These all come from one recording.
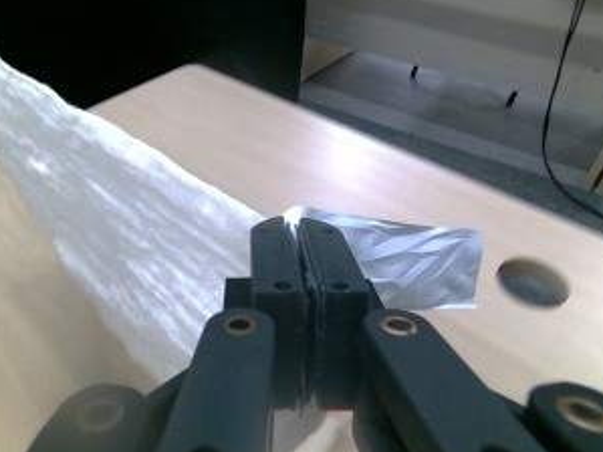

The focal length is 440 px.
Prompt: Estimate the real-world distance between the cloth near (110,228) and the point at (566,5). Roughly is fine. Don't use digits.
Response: One hundred thirty-five centimetres.

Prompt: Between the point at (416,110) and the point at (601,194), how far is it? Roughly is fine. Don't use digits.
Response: Sixty-five centimetres.

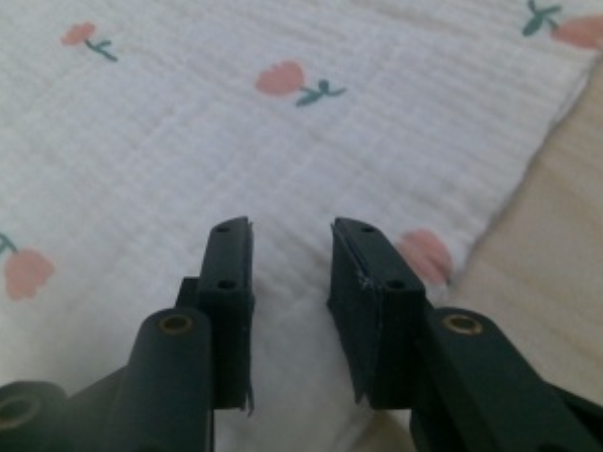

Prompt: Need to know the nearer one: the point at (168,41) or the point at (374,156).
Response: The point at (374,156).

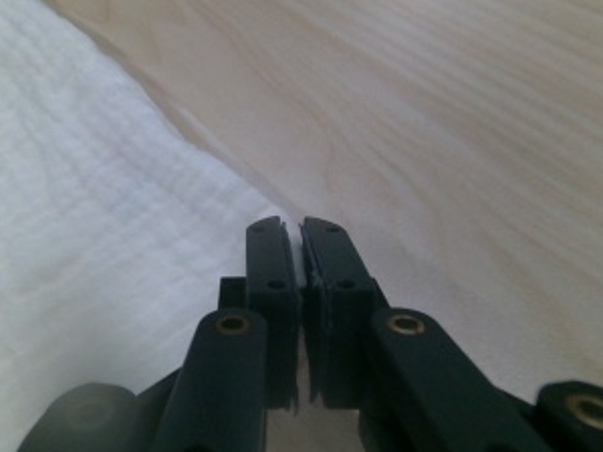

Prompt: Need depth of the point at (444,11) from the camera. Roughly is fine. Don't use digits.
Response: Seventeen centimetres.

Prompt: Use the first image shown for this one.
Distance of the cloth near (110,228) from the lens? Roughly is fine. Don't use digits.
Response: Seventeen centimetres.

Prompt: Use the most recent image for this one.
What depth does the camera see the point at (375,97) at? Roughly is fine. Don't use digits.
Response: Fifteen centimetres.

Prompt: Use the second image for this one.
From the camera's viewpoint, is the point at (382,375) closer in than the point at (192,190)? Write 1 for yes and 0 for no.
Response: 1

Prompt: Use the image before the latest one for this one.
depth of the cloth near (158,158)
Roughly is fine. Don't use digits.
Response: Fourteen centimetres.

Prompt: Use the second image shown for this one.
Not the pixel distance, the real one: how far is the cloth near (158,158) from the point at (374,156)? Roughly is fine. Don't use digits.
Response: Seven centimetres.

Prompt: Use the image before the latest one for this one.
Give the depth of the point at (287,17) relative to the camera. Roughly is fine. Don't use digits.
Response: Seventeen centimetres.

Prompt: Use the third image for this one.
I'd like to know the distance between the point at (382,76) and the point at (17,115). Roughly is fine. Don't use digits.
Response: Thirteen centimetres.

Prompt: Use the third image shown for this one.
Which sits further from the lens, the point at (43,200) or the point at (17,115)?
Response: The point at (17,115).

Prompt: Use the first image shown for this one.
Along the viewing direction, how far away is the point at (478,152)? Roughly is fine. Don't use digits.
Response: One hundred fifty centimetres.

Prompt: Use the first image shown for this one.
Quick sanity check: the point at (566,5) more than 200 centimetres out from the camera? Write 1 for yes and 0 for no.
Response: 0

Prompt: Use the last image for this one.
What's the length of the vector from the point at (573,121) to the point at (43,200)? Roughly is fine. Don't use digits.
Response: Sixteen centimetres.

